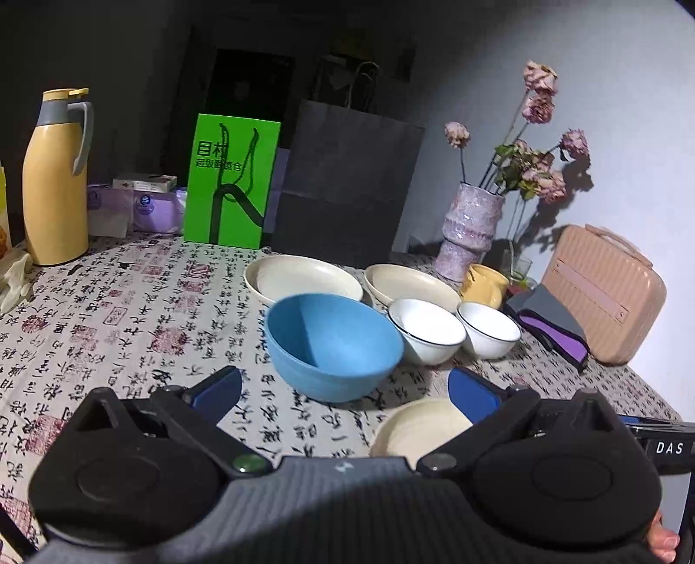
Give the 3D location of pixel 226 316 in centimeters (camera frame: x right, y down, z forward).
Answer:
(-17.5, 4.1, 45.2)

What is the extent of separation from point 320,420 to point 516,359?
15.34 inches

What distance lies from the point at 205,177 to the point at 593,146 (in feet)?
3.58

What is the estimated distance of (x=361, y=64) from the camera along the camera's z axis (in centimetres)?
277.9

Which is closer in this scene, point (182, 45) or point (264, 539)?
point (264, 539)

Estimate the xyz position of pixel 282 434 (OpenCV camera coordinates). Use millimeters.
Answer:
(-64, 146, 296)

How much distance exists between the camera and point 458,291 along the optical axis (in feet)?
2.52

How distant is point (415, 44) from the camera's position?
80.17 inches

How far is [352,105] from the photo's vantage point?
3.01m

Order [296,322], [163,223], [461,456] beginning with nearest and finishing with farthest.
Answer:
[461,456]
[296,322]
[163,223]

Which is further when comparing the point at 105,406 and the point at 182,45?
the point at 182,45

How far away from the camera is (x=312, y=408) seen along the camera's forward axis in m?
0.34

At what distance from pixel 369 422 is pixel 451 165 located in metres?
1.57

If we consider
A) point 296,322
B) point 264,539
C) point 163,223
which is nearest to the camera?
point 264,539

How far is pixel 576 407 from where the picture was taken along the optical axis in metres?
0.07

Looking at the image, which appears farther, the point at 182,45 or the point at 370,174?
the point at 182,45

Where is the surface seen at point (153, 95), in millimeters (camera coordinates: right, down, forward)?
(-1782, -1783, 2207)

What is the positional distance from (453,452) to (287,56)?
4971 mm

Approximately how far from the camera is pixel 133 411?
0.08 m

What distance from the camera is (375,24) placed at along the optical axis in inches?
115.80

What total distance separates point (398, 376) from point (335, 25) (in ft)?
15.28

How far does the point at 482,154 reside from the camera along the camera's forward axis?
51.82 inches

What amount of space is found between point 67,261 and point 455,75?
1995mm
